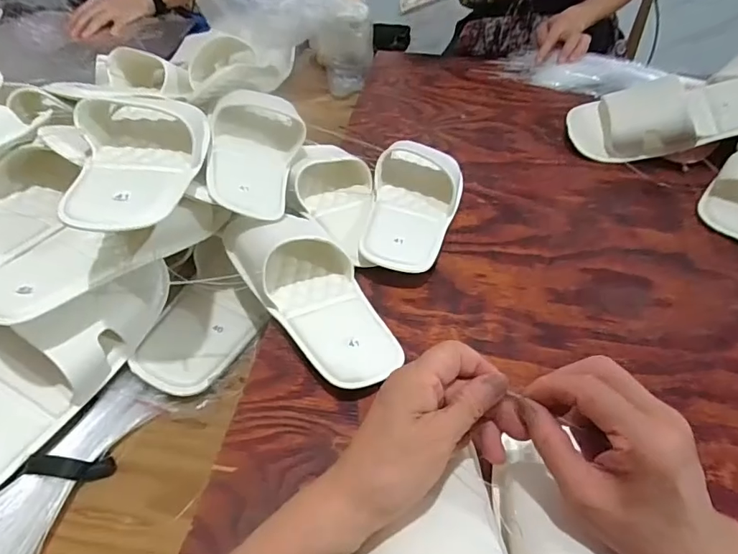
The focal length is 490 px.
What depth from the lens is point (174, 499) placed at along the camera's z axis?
0.393 metres

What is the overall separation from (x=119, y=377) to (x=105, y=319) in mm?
57

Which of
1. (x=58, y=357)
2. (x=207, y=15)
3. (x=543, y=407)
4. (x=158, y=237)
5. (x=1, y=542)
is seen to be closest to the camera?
(x=543, y=407)

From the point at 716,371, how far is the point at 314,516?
361 mm

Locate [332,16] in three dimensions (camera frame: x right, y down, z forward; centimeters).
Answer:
(-5.9, -42.4, 78.9)

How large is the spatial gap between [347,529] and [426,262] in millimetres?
272

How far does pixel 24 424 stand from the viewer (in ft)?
1.324

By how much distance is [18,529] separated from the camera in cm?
34.9

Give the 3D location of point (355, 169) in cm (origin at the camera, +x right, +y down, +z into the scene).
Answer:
(-1.7, -13.2, 59.7)

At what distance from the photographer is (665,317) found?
1.458ft

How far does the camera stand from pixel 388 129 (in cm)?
70.1

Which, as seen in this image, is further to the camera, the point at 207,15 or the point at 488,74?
the point at 488,74

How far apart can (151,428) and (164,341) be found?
0.080 m

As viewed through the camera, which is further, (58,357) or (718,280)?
(718,280)

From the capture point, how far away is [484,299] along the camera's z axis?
0.463m

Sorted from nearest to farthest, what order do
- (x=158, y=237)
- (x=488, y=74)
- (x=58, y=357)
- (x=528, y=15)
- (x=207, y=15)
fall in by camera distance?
(x=58, y=357) → (x=158, y=237) → (x=207, y=15) → (x=488, y=74) → (x=528, y=15)

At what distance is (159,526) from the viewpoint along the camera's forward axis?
1.241ft

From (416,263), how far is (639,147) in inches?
14.28

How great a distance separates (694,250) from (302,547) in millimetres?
491

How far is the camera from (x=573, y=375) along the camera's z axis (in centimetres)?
26.8

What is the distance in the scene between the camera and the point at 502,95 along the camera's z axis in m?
0.783

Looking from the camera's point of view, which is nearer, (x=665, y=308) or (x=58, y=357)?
(x=58, y=357)

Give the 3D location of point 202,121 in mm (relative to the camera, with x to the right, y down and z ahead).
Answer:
(-169, -157, 491)
